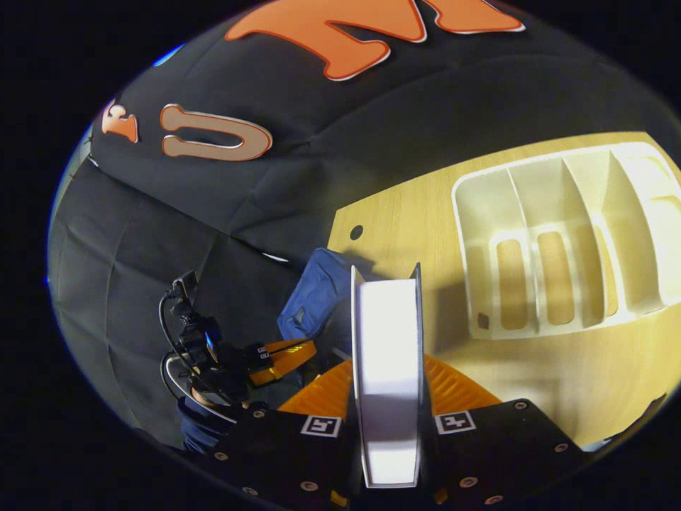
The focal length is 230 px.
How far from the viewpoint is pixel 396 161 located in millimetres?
543

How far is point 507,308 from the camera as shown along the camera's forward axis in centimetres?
31.0

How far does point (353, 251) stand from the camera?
72.3cm

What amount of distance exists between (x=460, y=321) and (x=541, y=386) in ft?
0.75

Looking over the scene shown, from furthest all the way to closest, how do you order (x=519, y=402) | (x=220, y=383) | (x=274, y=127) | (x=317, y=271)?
(x=317, y=271) > (x=274, y=127) > (x=220, y=383) > (x=519, y=402)

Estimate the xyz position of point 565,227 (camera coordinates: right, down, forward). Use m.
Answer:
(0.398, -0.063, 0.253)

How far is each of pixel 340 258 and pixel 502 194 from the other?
0.40 metres

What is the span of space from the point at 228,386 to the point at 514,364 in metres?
0.43

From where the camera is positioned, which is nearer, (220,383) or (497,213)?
(220,383)

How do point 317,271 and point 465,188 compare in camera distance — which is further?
point 317,271

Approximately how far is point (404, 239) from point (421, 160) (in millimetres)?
250

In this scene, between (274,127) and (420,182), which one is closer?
(274,127)

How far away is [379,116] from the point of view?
379mm

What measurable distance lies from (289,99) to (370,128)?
0.19m

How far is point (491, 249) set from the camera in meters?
0.37

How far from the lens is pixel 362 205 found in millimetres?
779

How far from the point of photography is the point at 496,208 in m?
0.30

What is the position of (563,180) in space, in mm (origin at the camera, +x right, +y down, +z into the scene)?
(303, -127, 183)

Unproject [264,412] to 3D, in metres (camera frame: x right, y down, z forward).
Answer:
(-0.035, 0.071, 0.068)

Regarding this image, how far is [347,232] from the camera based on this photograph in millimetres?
785

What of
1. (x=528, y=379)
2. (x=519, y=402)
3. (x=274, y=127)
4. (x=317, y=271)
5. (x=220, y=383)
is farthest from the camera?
(x=317, y=271)

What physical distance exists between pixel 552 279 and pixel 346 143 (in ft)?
1.78

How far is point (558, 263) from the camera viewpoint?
0.26 metres
